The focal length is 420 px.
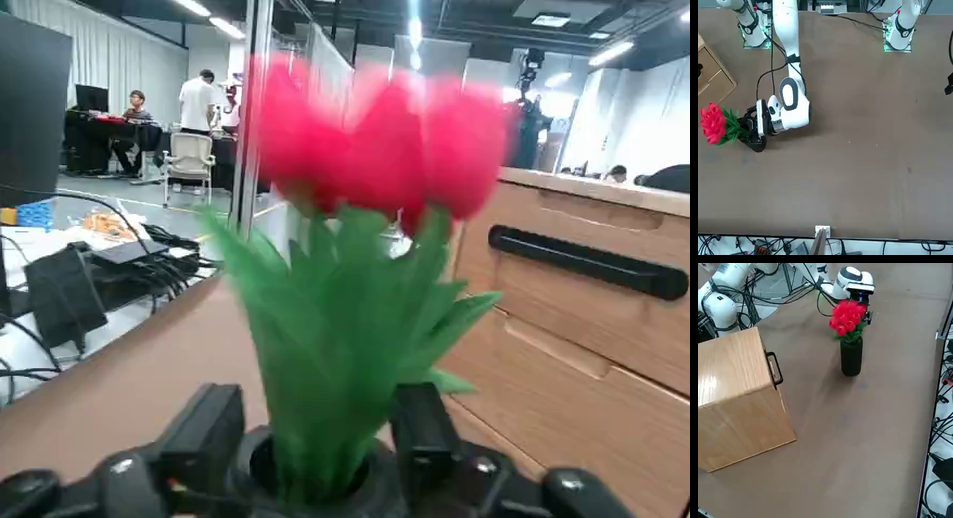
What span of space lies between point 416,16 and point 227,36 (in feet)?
8.567

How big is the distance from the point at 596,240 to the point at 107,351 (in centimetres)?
63.2

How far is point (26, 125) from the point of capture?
70.9 centimetres

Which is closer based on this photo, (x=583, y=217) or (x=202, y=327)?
(x=583, y=217)

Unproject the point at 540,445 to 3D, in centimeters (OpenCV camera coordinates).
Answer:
(22.4, 21.2, 47.1)

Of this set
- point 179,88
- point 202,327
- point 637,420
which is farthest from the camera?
point 179,88

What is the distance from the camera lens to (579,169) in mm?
6119

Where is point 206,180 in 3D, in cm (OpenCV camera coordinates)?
(-165.7, -93.5, 504.0)

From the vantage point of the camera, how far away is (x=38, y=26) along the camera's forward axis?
70.3cm

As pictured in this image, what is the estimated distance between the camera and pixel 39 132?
741 millimetres

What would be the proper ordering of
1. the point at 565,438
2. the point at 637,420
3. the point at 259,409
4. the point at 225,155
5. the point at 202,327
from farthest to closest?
1. the point at 225,155
2. the point at 202,327
3. the point at 259,409
4. the point at 565,438
5. the point at 637,420

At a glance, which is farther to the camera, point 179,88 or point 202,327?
point 179,88

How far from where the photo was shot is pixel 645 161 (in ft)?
17.934

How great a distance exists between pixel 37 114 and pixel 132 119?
5764 mm

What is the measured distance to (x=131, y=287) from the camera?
29.77 inches

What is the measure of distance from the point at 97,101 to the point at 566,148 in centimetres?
666.0

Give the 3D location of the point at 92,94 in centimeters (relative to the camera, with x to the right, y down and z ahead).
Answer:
(-343.2, -223.0, 571.0)

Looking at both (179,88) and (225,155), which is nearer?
(225,155)

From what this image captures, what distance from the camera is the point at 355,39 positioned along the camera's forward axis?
5782 millimetres

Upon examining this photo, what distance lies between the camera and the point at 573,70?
18.863ft

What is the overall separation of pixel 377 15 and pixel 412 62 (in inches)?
29.76

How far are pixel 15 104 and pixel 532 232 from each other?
31.59 inches

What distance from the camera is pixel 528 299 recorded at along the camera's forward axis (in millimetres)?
475
